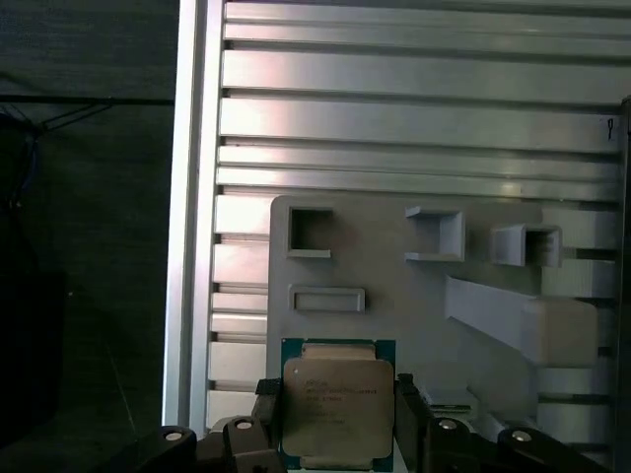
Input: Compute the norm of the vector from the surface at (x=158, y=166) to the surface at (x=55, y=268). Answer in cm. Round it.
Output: About 44 cm.
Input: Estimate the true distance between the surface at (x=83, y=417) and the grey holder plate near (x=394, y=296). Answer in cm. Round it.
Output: About 123 cm.
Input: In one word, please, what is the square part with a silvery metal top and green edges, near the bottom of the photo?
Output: CPU
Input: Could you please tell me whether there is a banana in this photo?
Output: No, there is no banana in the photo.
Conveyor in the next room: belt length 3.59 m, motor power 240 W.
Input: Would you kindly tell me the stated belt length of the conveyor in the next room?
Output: 3.59 m
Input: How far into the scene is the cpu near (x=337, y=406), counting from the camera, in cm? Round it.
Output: About 15 cm.
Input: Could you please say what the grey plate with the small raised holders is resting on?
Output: The grey plate is resting on a ribbed metal surface.
